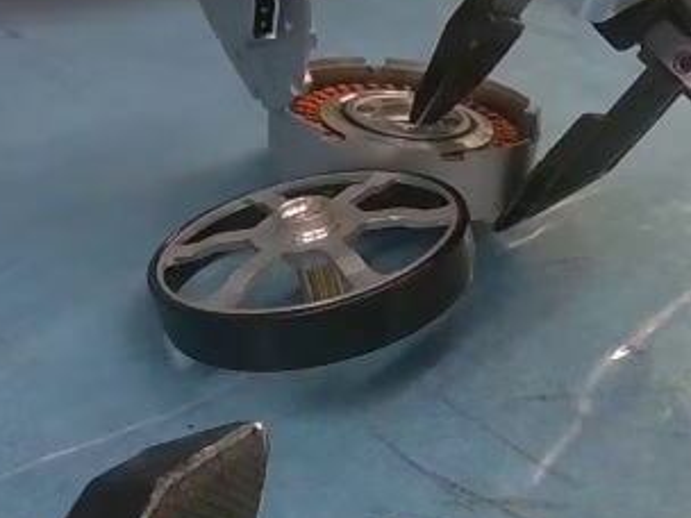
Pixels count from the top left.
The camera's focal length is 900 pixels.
* **estimated depth of pixel (564, 173):** 11.1 inches.
* **pixel (505, 121) vs pixel (387, 491) closest:** Pixel (387, 491).
* **pixel (248, 412) → pixel (278, 360) length:** 0.6 inches.
* **dist pixel (564, 173) to pixel (505, 121):** 1.8 inches.
